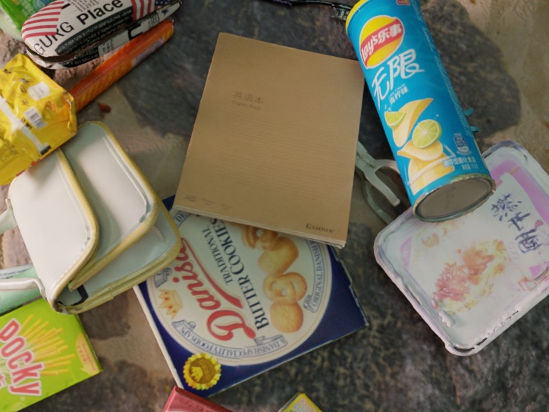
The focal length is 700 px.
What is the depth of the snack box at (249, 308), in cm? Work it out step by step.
Edge pixels: (151, 329), (331, 247)
Real size ~ 18.2 cm
Size in the image = sqrt((331 - 151)**2 + (329 - 247)**2) = 198 px
Depth = focal length * real size / size in the image = 700 * 18.2 / 198 = 64.3 cm
